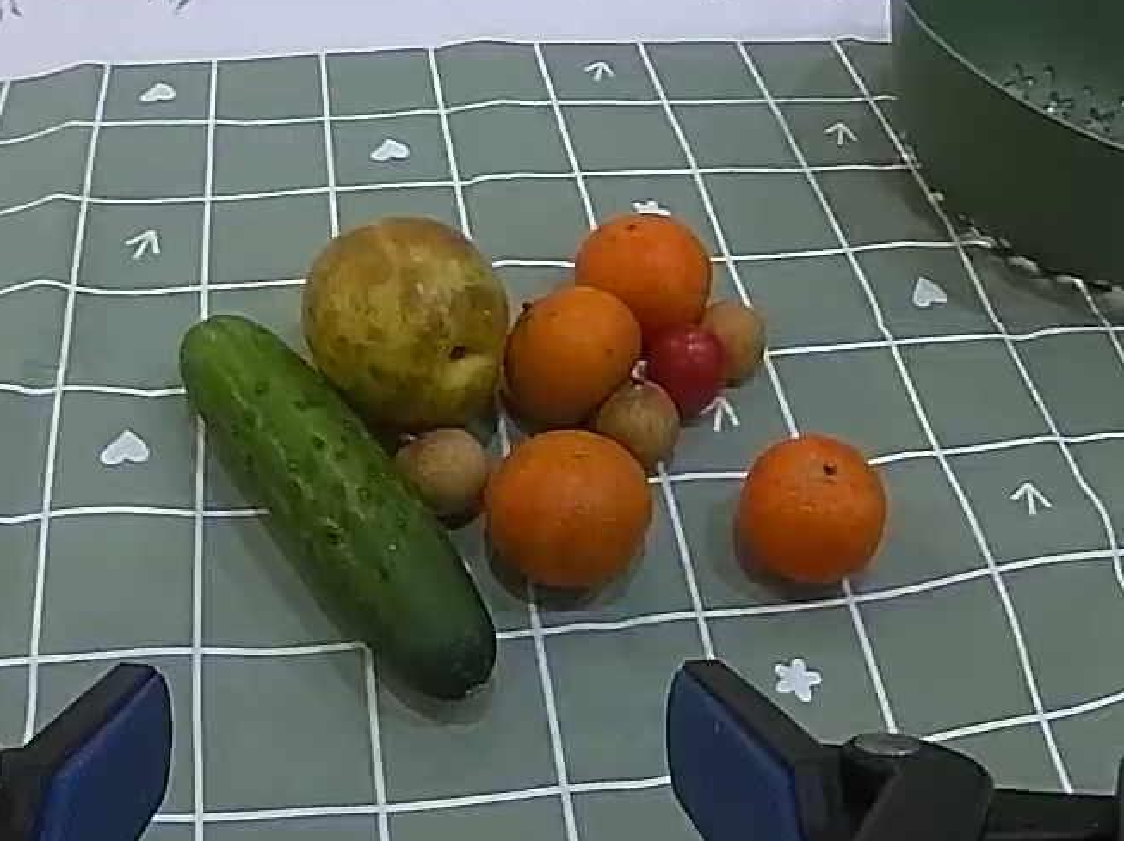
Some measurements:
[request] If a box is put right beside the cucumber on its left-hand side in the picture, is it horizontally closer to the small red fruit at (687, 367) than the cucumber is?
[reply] no
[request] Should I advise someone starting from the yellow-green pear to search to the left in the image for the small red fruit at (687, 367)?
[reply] no
